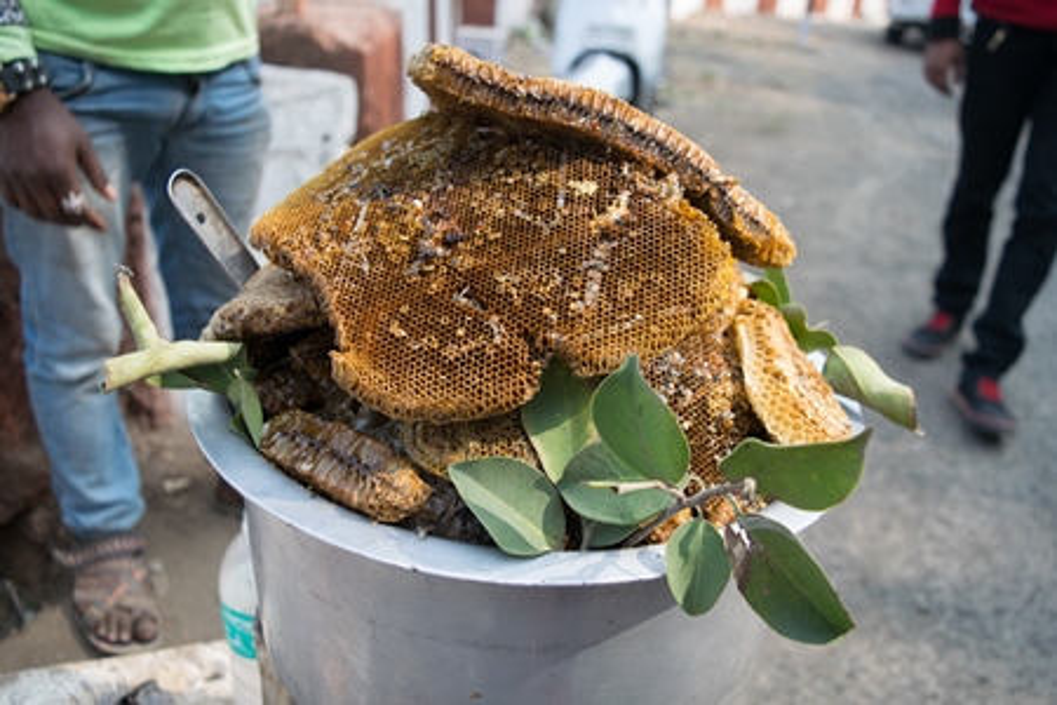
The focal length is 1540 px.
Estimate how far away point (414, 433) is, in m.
1.39
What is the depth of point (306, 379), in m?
1.47
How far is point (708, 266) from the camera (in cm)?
138.8
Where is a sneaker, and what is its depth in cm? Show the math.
Pixel: (933, 337)
Edges: (907, 353), (959, 318)
Apparent span = √((959 - 907)² + (353 - 318)²) = 63 px
Physical span ≈ 14.3 cm
Depth = focal length × physical span / apparent span = 1540 × 14.3 / 63 = 349.6 cm
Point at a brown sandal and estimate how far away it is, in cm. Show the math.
Pixel: (113, 593)
Edges: (97, 541), (132, 652)
Apparent span = √((132 - 97)² + (652 - 541)²) = 116 px
Physical span ≈ 17.3 cm
Depth = focal length × physical span / apparent span = 1540 × 17.3 / 116 = 229.7 cm
